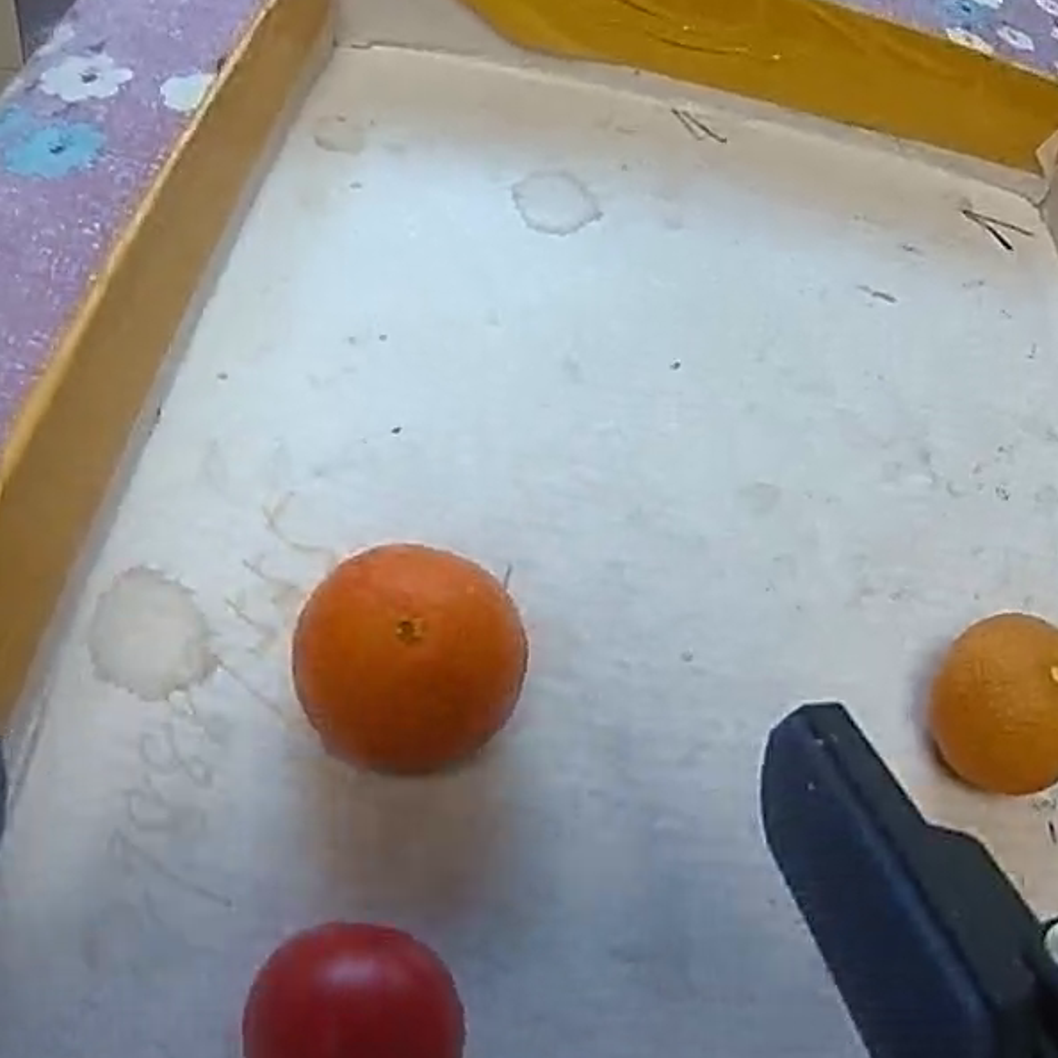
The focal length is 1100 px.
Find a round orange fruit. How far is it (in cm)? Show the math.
Location: (410, 640)
Opposite edges: (292, 658), (526, 658)
Size in pixels = 526 - 292 = 234 px
Actual size: about 3.5 cm
Depth = focal length * actual size / size in pixels = 1100 * 3.5 / 234 = 16.5 cm
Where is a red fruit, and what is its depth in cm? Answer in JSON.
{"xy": [351, 1033], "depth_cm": 11.8}
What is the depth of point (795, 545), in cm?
20.2
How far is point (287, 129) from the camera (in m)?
0.270
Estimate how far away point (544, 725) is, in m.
0.175
